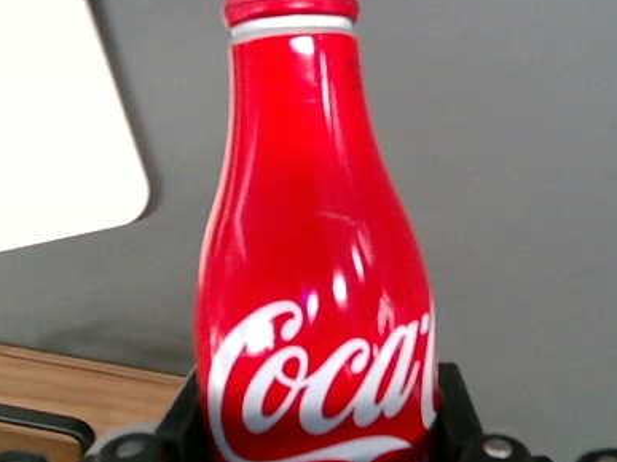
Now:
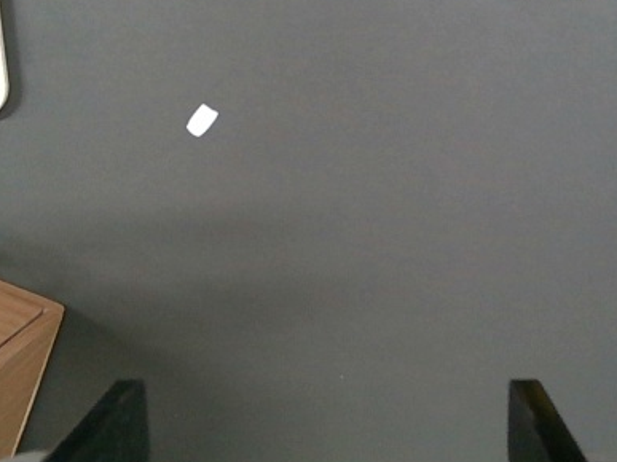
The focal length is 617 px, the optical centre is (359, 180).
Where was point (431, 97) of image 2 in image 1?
[598, 90]
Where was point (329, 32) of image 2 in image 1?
[472, 46]
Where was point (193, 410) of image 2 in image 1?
out of view
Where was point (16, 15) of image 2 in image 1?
[140, 106]
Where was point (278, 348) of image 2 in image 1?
[478, 388]
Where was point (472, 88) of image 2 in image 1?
out of view
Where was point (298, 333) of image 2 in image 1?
[498, 369]
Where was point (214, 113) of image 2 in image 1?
hidden
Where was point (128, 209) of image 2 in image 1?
hidden
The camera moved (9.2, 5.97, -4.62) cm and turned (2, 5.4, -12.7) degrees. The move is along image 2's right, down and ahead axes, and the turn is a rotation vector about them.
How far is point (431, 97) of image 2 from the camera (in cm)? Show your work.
Same point in image 1: (598, 90)
Lens distortion: small
Without the rotation = (598, 90) rotated by (-2, -5.4, 12.7) degrees = (544, 161)
Shift in x = 544 − 431 = 113 px
Pixels from centre = 544 − 359 = 185 px
Depth = (focal length × move right − pixels from centre × move ahead) ÷ shift = (617 × 9.2 − 185 × (-4.62)) ÷ 113 = (5676.4 − (-854.7)) ÷ 113 = 6531.1 ÷ 113 = 57.8 cm
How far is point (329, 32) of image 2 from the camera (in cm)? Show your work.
Same point in image 1: (472, 46)
Lens distortion: small
Without the rotation = (472, 46) rotated by (-2, -5.4, 12.7) degrees = (436, 91)
Shift in x = 436 − 329 = 107 px
Pixels from centre = 436 − 359 = 77 px
Depth = (focal length × move right − pixels from centre × move ahead) ÷ shift = (617 × 9.2 − 77 × (-4.62)) ÷ 107 = (5676.4 − (-355.74)) ÷ 107 = 6032.14 ÷ 107 = 56.4 cm
